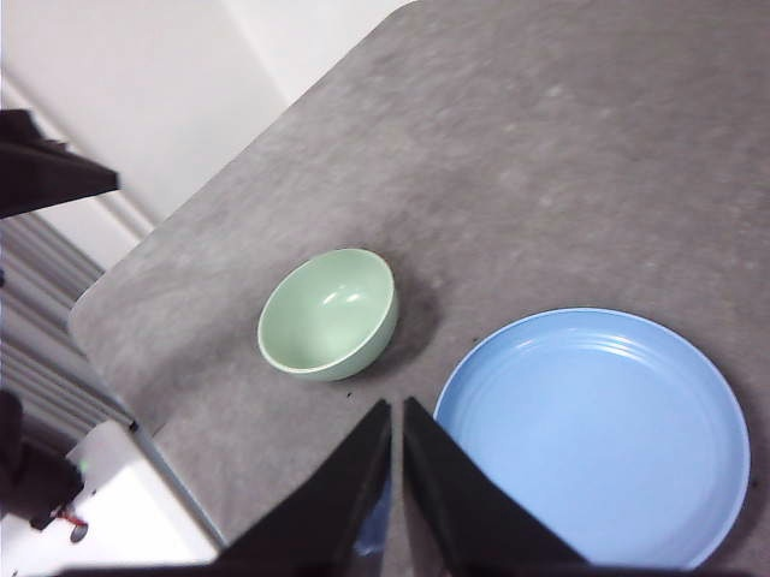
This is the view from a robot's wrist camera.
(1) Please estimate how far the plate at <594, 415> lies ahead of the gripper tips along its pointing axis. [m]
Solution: Close to 0.222 metres.
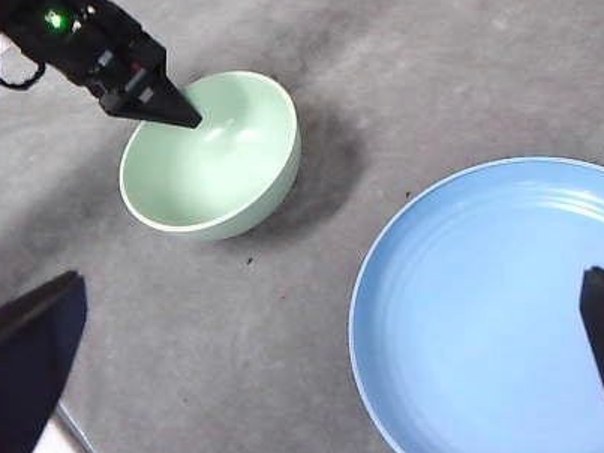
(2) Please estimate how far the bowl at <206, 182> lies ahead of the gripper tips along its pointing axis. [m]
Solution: Close to 0.376 metres.
